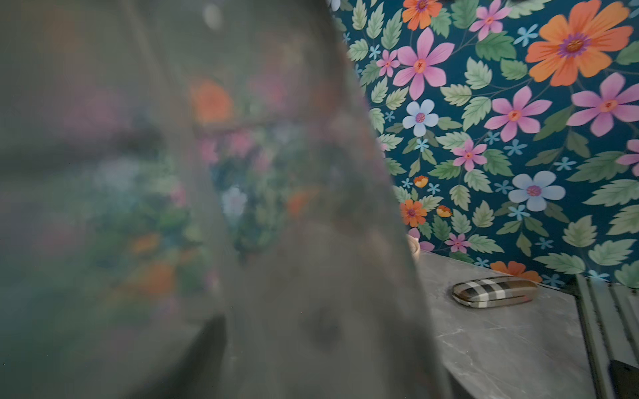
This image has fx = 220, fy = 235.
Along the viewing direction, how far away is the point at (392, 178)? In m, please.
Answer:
0.682 meters.
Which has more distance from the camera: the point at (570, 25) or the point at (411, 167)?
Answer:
The point at (411, 167).
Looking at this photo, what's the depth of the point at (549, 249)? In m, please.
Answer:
0.502 meters.
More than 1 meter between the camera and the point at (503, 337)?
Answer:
No.
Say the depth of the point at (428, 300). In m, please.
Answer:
0.485 meters.
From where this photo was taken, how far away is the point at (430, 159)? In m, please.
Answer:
0.595 meters.
